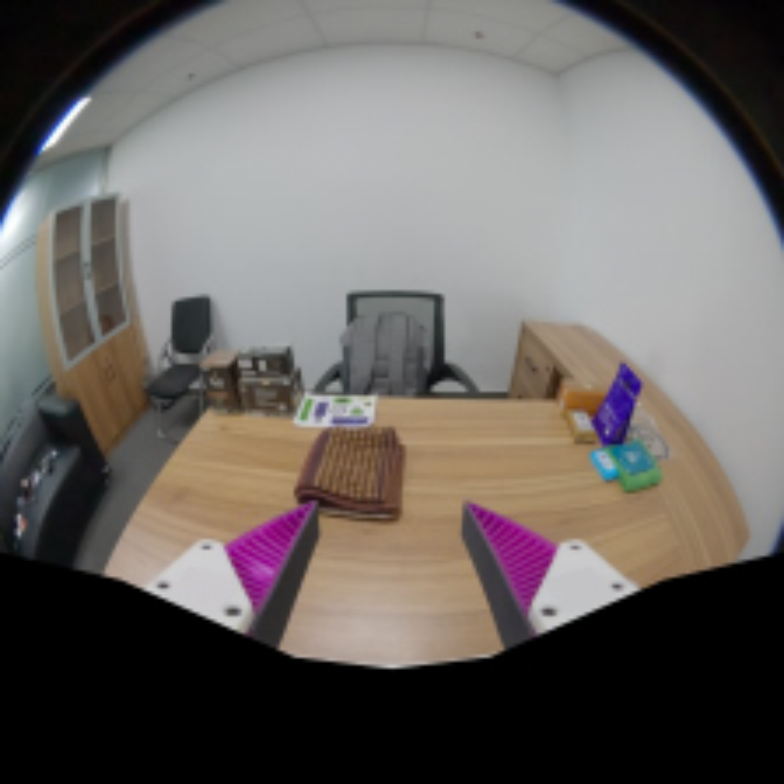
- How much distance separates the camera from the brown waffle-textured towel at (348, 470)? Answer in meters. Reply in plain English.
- From the viewpoint of this photo, the brown waffle-textured towel at (348, 470) is 0.534 m away.
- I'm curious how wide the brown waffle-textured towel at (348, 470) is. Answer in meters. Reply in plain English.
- Width-wise, the brown waffle-textured towel at (348, 470) comes in at 0.178 m.
